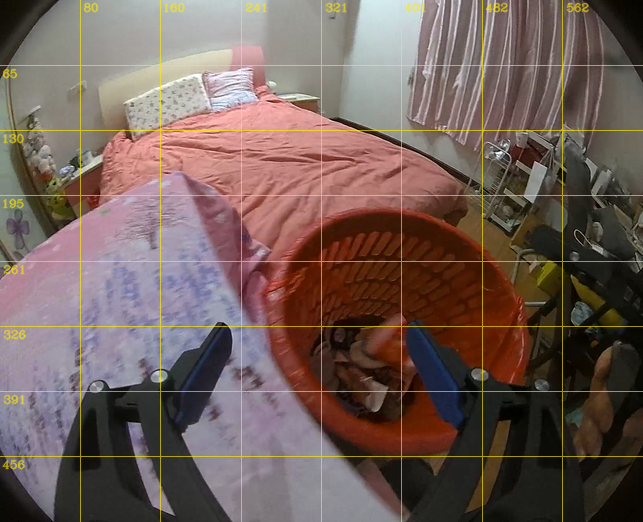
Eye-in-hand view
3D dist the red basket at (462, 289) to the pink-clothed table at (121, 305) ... 39.2 cm.
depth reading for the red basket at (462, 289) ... 29.2 cm.
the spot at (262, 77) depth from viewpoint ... 173.2 cm.
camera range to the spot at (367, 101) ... 233.2 cm.
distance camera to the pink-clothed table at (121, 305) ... 16.8 cm.
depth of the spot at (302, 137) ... 112.2 cm.
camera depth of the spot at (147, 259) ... 20.7 cm.
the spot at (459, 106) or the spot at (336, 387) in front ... The spot at (336, 387).
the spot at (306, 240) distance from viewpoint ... 24.8 cm.
